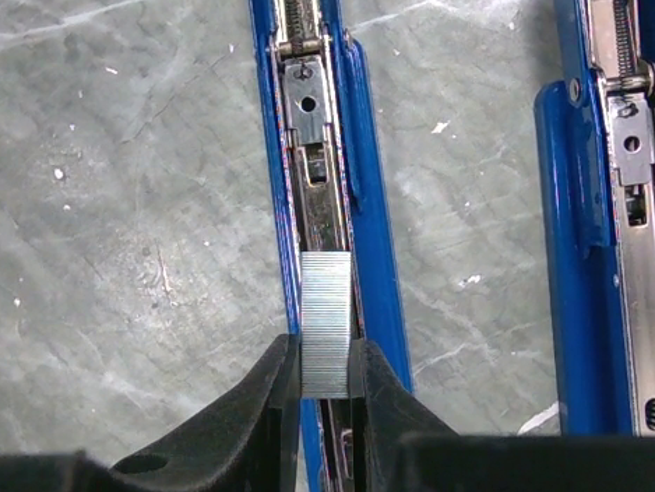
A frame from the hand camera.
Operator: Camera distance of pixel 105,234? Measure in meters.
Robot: around 0.196 m
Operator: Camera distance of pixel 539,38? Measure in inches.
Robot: around 7.0 in
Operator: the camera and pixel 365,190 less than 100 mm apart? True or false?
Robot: false
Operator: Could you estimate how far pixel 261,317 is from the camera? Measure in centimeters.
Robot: around 19.2 cm
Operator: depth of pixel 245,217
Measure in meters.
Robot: around 0.191 m
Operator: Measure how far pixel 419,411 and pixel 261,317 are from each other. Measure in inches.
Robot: around 4.1 in
